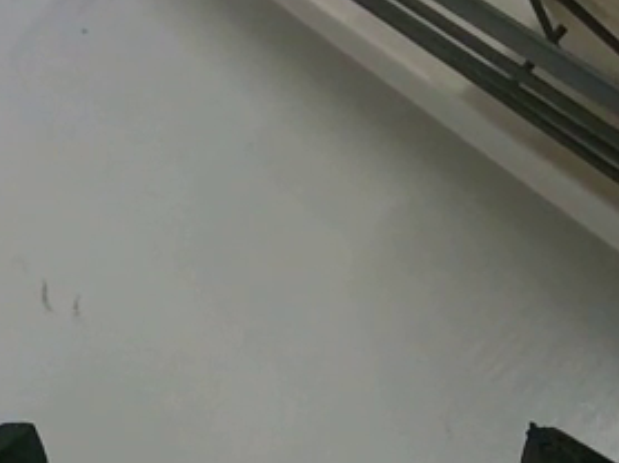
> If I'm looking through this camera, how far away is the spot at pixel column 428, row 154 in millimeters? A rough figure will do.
342 mm.
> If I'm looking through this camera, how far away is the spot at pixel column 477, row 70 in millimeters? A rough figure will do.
289 mm.
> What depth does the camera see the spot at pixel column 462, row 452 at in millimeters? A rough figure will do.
294 mm.
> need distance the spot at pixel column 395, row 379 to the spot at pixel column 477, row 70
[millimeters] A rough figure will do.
110 mm.
